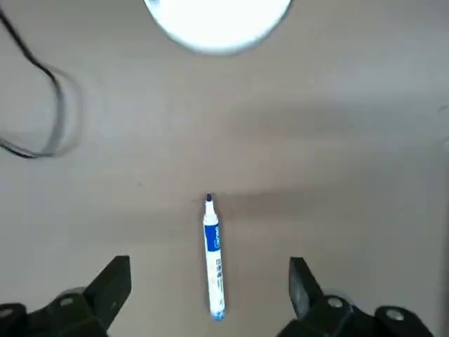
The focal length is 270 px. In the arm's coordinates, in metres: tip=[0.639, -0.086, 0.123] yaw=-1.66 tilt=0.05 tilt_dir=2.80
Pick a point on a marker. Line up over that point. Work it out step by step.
Marker: pixel (212, 246)
Where the gripper would land: (221, 201)
Offset right in the image: about -0.007 m
Offset up in the image: about -0.043 m
Image right, in the arm's axes = (cos(yaw), sin(yaw)) = (cos(-1.66), sin(-1.66)) = (-0.089, -0.996)
Image up, in the arm's axes = (-sin(yaw), cos(yaw)) = (0.996, -0.089)
Move = offset right * image right + offset up * image up = -0.007 * (-0.089, -0.996) + (-0.043) * (0.996, -0.089) = (-0.042, 0.011) m
New position = tip + move = (0.639, -0.086) + (-0.042, 0.011) = (0.597, -0.075) m
Length of the move = sqrt((-0.042)^2 + 0.011^2) = 0.043 m
Lined up already (within 0.02 m)? 0.043 >= 0.02, so no
